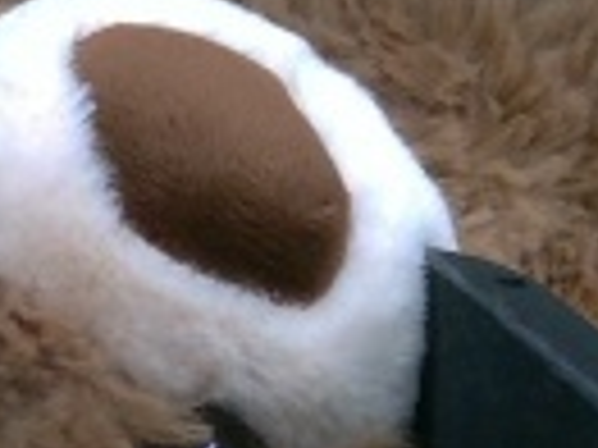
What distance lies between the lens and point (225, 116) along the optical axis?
98 millimetres

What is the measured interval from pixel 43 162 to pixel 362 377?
0.037 m

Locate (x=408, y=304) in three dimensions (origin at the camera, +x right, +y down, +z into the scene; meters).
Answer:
(0.010, 0.008, 0.101)

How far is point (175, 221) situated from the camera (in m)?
0.093

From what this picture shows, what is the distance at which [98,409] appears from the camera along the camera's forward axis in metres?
0.089

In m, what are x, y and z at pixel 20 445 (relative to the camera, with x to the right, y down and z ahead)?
(-0.025, 0.020, 0.086)

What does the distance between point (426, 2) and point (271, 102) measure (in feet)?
0.222

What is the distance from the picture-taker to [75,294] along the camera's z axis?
0.092m

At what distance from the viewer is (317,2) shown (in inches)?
6.36

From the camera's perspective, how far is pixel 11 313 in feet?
0.296

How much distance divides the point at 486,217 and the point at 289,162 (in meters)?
0.048

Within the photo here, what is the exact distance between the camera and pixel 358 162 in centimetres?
10.3

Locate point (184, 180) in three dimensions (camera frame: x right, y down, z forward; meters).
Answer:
(-0.011, -0.004, 0.094)

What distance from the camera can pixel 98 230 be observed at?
0.303ft

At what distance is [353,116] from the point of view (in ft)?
0.352

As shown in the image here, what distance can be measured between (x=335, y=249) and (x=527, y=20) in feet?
0.255
